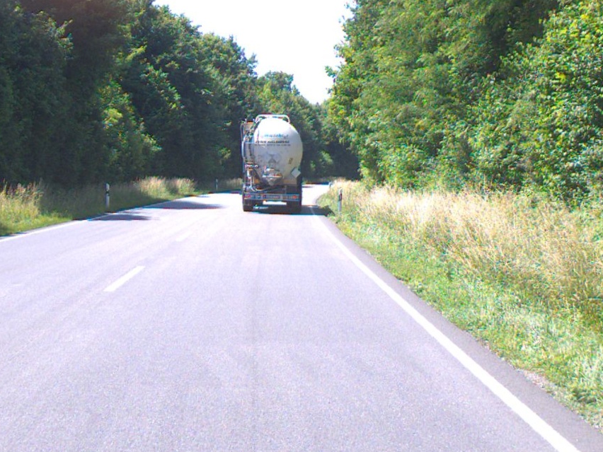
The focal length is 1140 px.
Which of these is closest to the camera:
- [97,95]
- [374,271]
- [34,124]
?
[374,271]

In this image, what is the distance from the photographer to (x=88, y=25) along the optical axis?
5145cm

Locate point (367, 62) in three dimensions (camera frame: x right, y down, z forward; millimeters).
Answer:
(3331, -7878, 57619)

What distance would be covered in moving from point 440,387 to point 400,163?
37.5 metres

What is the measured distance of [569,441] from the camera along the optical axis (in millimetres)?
6827

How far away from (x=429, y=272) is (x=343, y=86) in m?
47.5

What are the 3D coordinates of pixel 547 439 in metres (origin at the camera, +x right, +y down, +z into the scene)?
(1.46, 1.21, 6.89)

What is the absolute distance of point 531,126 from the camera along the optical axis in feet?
86.0

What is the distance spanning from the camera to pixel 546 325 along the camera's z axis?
11.0 metres

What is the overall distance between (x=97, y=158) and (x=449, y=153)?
2929cm

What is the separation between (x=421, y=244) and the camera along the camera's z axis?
20826 millimetres

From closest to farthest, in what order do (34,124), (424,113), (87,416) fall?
(87,416), (424,113), (34,124)

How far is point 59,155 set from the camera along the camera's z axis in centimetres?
5317

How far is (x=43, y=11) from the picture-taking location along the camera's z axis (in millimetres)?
51861

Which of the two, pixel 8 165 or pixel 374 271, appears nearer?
pixel 374 271

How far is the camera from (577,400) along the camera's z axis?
827 cm

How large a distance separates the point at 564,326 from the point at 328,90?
55501 millimetres

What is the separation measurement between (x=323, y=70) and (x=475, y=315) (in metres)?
53.3

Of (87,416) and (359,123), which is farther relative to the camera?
(359,123)

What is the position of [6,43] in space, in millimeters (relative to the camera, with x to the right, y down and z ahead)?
(-11230, -6608, 43021)

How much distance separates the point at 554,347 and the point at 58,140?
45023 mm

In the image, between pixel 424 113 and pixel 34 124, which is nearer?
pixel 424 113

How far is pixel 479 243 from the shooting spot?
16.3 m
